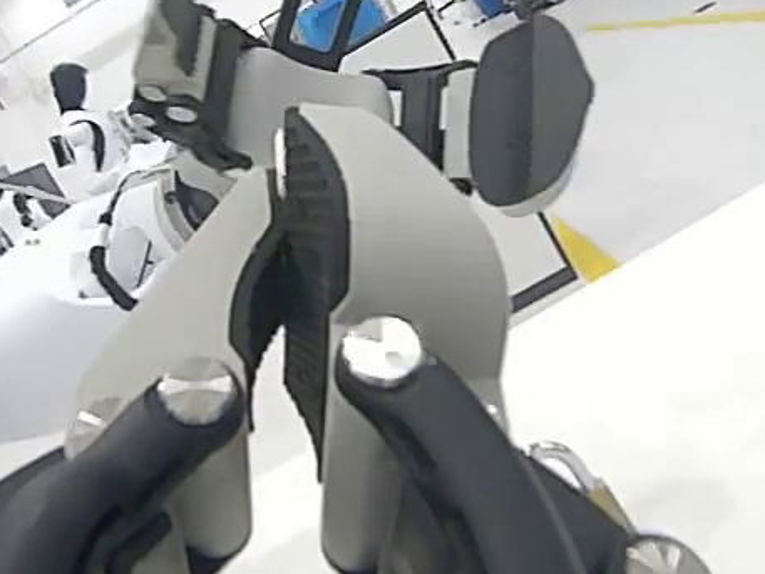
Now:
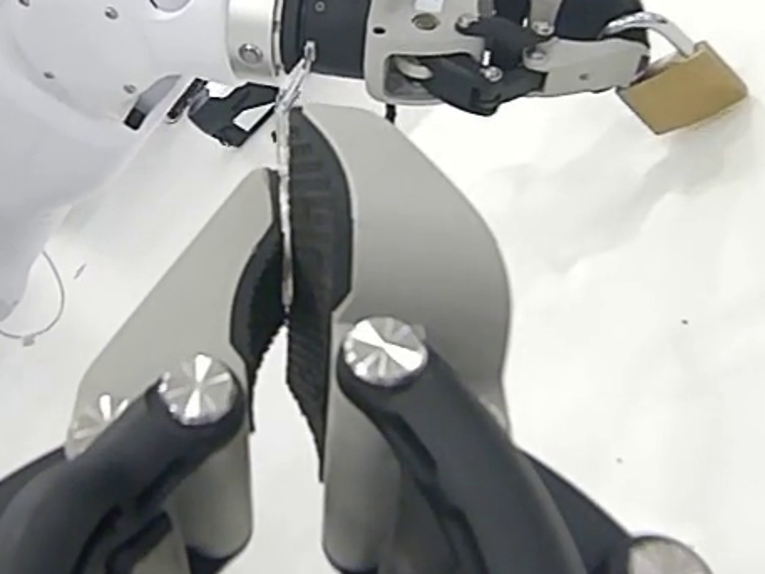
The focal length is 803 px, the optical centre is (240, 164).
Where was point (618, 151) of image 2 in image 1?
hidden
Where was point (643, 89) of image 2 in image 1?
hidden
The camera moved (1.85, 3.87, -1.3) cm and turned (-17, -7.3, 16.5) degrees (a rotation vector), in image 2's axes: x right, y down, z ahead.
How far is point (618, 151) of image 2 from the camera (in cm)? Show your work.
In image 1: hidden, so can't triangulate
Depth by eye ≈ 40.0 cm
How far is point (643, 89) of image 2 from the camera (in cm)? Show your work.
In image 1: hidden, so can't triangulate
Depth by eye ≈ 35.5 cm
